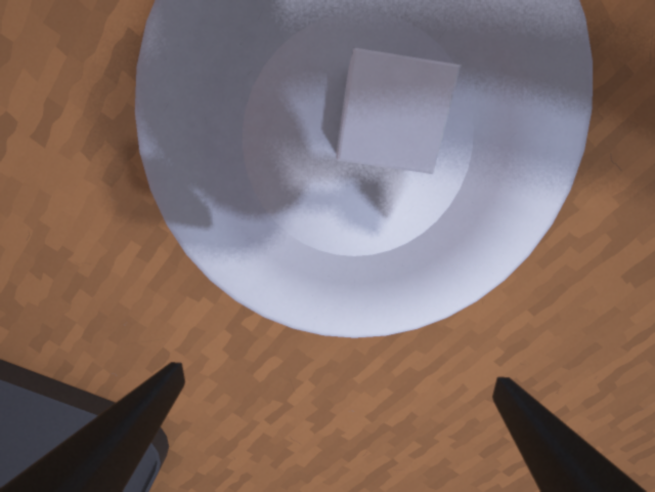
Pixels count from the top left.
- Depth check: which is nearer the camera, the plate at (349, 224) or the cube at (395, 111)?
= cube
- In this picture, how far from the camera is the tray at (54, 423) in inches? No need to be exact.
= 11
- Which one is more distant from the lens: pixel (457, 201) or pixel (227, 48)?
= pixel (457, 201)
